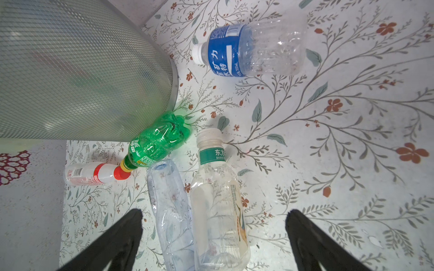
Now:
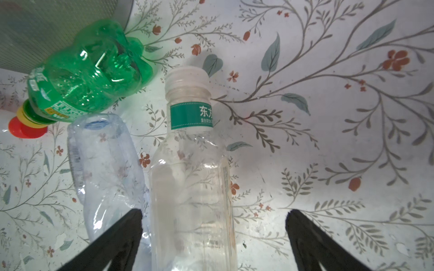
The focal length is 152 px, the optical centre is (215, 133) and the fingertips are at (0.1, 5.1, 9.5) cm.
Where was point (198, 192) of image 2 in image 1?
[222, 207]
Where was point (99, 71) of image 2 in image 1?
[163, 138]
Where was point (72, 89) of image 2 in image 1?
[149, 148]
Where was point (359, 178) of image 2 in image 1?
[329, 187]
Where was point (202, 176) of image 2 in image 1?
[223, 195]
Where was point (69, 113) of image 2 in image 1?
[147, 162]
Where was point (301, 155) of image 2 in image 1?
[286, 174]
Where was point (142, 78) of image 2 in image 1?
[184, 136]
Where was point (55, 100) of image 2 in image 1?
[142, 156]
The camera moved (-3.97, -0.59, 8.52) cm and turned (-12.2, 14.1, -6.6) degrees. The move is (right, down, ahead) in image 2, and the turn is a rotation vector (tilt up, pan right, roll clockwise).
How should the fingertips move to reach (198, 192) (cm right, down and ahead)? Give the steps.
Same point in image 1: (222, 207)
Lens distortion: small, but non-square pixels can throw off triangulation
Estimated depth ≈ 10.7 cm
Right of the camera ≈ -1.2 cm
Down from the camera ≈ 3.9 cm
From the fingertips = (right, down, depth) - fingertips = (-1.2, 3.9, 10.7) - (0.1, 5.1, 9.5) = (-1.3, -1.2, 1.2) cm
Is that point where the fingertips would close? no
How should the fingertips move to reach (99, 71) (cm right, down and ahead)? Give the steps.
Same point in image 1: (163, 138)
Lens distortion: small, but non-square pixels can throw off triangulation
Estimated depth ≈ 13.6 cm
Right of the camera ≈ -10.4 cm
Down from the camera ≈ -5.1 cm
From the fingertips = (right, down, depth) - fingertips = (-10.4, -5.1, 13.6) - (0.1, 5.1, 9.5) = (-10.5, -10.2, 4.1) cm
Is that point where the fingertips would close? no
